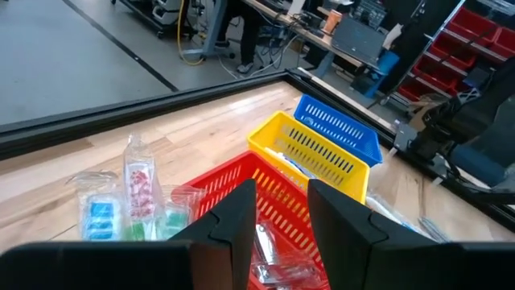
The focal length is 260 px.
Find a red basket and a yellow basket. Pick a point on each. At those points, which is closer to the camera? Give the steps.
Red basket: at (282, 202), depth ~ 27.6 cm
Yellow basket: at (283, 136), depth ~ 39.5 cm
Compare the depths: 27.6 < 39.5
Closer: red basket
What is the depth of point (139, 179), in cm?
15.3
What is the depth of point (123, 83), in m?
1.85
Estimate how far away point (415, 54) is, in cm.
369.4
